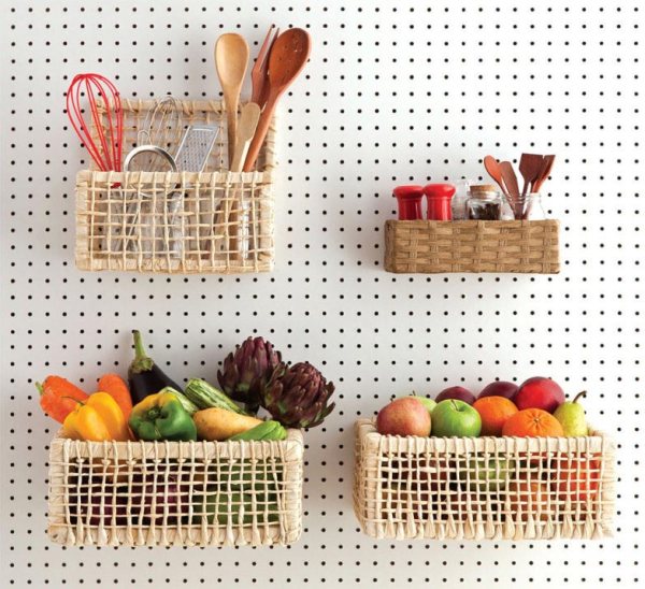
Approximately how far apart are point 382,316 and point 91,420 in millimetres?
575

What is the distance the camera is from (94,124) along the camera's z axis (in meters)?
1.48

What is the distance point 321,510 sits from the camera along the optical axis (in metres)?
1.54

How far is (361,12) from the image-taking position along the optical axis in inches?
60.1

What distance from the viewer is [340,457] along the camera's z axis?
5.04ft

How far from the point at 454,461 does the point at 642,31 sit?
36.1 inches

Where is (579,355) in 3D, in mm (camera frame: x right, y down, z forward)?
(504, 119, 1543)

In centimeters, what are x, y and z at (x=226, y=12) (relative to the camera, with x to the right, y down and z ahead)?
(-18, -54, 151)

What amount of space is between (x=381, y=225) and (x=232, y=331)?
1.16 feet

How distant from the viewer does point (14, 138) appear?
1521mm

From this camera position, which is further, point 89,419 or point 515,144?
point 515,144

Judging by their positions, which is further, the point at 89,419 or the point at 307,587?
the point at 307,587

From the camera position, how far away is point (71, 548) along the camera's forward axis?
154 centimetres

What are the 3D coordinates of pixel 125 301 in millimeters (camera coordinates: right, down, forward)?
(-383, 14, 1531)

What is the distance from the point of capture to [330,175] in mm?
1529

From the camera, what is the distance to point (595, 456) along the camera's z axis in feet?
4.37

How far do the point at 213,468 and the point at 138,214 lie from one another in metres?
0.45

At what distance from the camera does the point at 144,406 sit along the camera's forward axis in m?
1.31

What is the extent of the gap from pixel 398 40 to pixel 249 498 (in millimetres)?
900

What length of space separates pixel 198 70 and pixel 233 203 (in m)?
0.32
